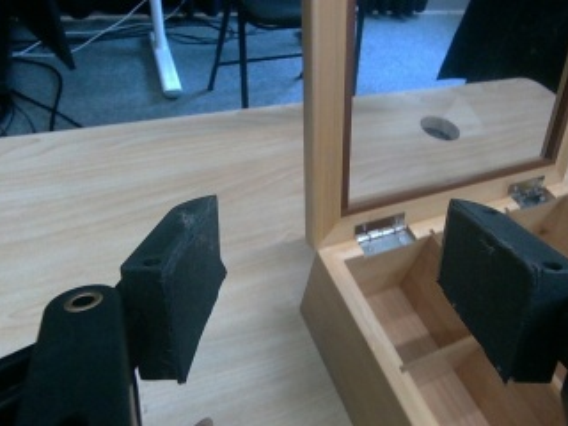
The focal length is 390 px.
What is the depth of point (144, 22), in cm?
177.3
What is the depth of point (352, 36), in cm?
18.7
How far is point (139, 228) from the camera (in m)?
0.32
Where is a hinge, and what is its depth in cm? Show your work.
Pixel: (384, 235)
Edges: (379, 220), (389, 248)
Span in the image = √((389 − 379)² + (248 − 220)²) = 30 px
True span ≈ 1.9 cm
Depth = focal length × true span / span in the image = 390 × 1.9 / 30 = 24.7 cm
